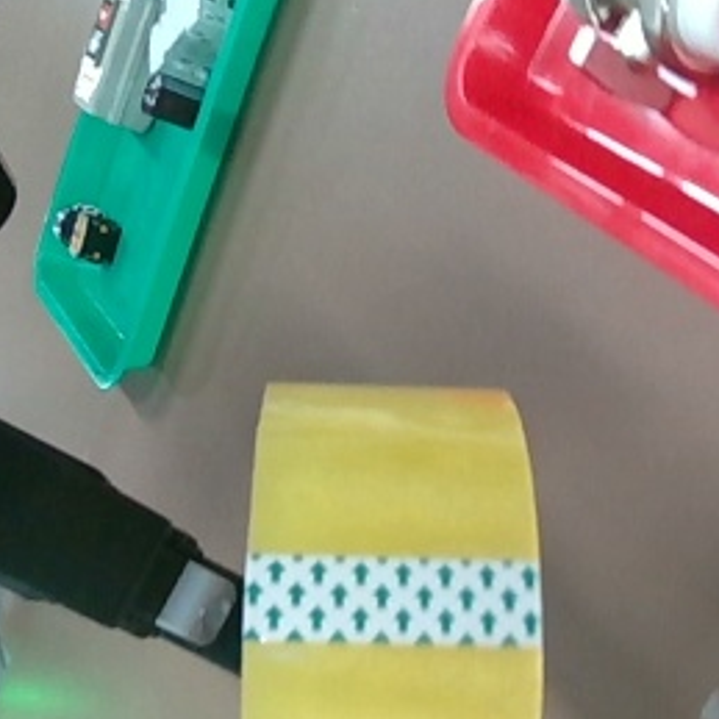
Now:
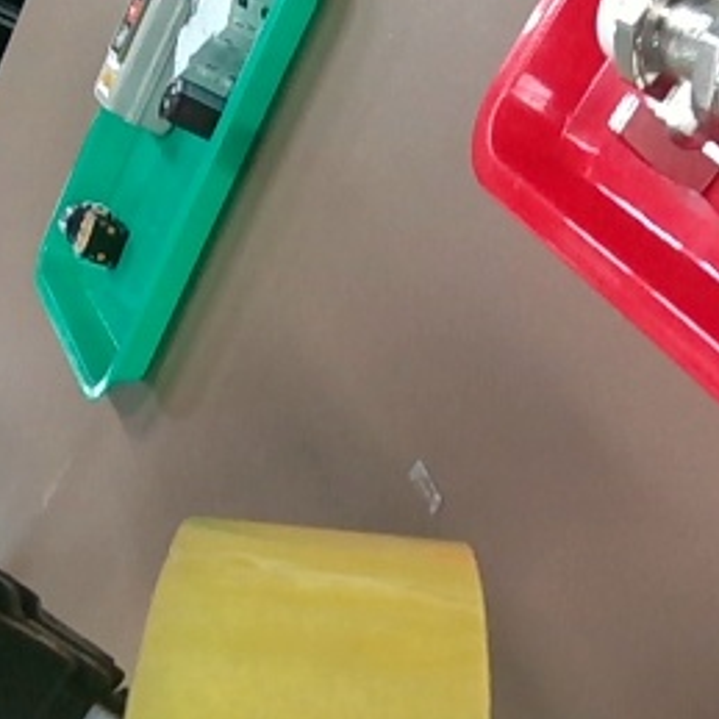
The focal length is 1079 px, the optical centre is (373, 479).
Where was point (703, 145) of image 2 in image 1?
[657, 69]
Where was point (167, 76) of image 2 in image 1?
[144, 74]
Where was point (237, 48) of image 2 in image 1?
[209, 40]
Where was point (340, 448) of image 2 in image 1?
hidden
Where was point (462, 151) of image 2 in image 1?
[436, 105]
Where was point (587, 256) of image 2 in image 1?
[562, 181]
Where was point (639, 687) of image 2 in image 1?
[650, 560]
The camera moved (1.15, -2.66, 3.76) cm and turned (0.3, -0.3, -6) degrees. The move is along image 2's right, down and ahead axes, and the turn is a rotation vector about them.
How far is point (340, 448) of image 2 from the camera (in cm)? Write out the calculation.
In image 1: hidden, so can't triangulate
Depth by eye ~ 52.7 cm
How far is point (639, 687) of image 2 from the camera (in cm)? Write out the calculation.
In image 1: (650, 560)
Lens distortion: small
Corrected for the turn = (650, 560) rotated by (-0.3, 0.3, 6) degrees = (646, 595)
Parallax in y = 595 - 687 = -92 px
Pixels from centre = 595 - 479 = 116 px
Depth = (focal length * move down - pixels from centre * move ahead) / parallax = (1079 * (-2.66) - 116 * 3.76) / (-92) = (-2870.14 - 436.16) / (-92) = -3306.3 / (-92) = 35.9 cm
